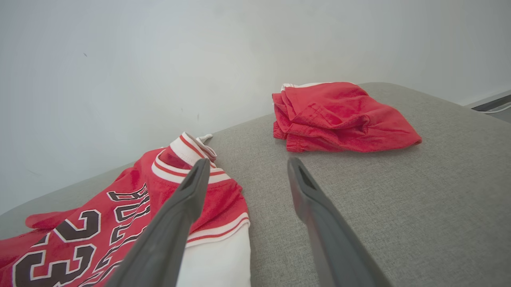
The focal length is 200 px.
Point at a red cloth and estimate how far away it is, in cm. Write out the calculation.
Pixel: (332, 120)
Edges: (276, 117), (403, 117)
Size in pixels = 403 − 276 = 127 px
Physical size ≈ 15.0 cm
Depth = focal length × physical size ÷ size in pixels = 200 × 15.0 ÷ 127 = 23.6 cm
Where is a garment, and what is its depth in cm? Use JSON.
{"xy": [68, 254], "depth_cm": 20.3}
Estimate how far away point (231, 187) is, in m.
0.21
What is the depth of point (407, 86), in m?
0.57
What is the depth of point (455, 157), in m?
0.19
